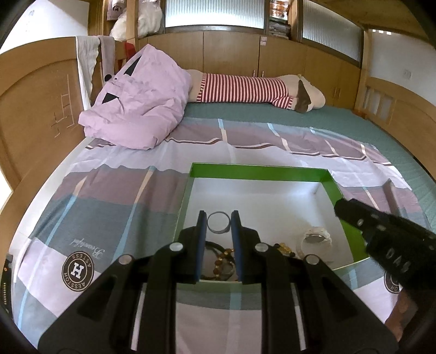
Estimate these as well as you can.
Is the red-striped plush toy at (246, 88) at a shallower depth than the green-rimmed box at (258, 170)?
Answer:
nope
Tell me by how much point (304, 244) is farther from the camera than point (351, 218).
Answer:
Just about 0.140 metres.
what depth is the lilac duvet at (136, 100) at
Answer:
About 0.486 metres from the camera.
